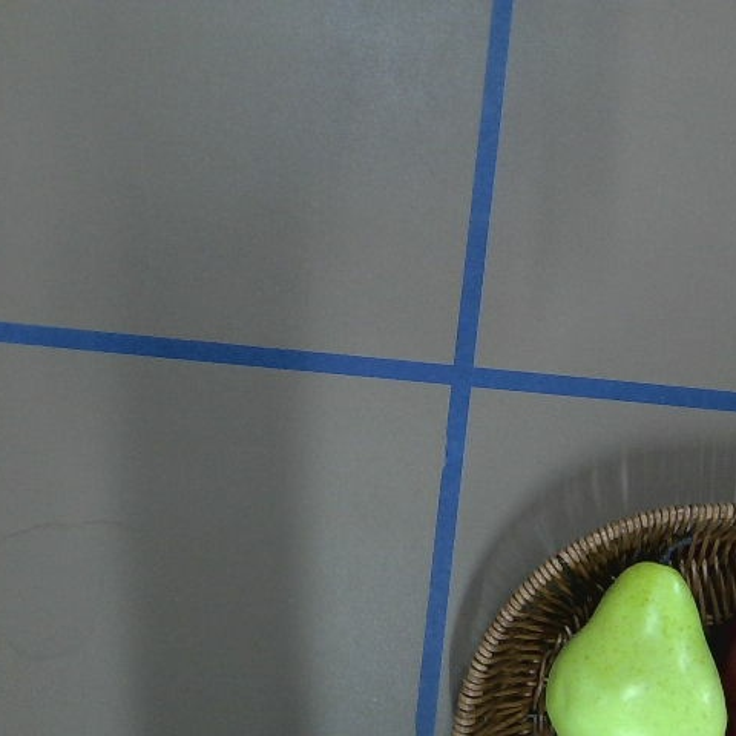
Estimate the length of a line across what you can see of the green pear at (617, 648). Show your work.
Real span ~ 6.0 cm
Endpoints: (563, 648), (707, 648)
Span in pixels = 707 - 563 = 144 px
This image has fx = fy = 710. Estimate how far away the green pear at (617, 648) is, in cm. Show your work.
Distance from the camera = focal length * real span / span in pixels = 710 * 6.0 / 144 = 29.6 cm
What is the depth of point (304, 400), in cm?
35.3
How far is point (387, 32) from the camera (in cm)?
34.5
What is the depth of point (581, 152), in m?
0.349
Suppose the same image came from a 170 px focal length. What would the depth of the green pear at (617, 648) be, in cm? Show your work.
Distance from the camera = focal length * real span / span in pixels = 170 * 6.0 / 144 = 7.1 cm
